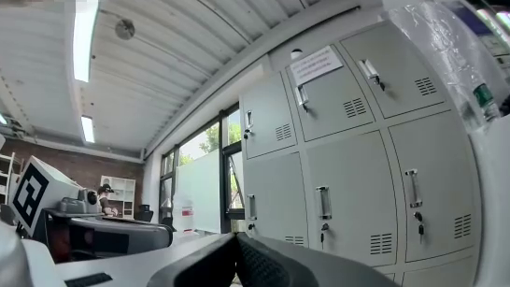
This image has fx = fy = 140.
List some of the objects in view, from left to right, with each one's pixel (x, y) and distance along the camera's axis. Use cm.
1. white shelf: [124, 189]; 348.3 cm
2. black office chair: [147, 216]; 271.0 cm
3. grey metal locker: [267, 123]; 64.5 cm
4. grey metal locker: [274, 187]; 55.3 cm
5. white paper sign: [325, 60]; 47.8 cm
6. grey metal locker: [332, 102]; 45.0 cm

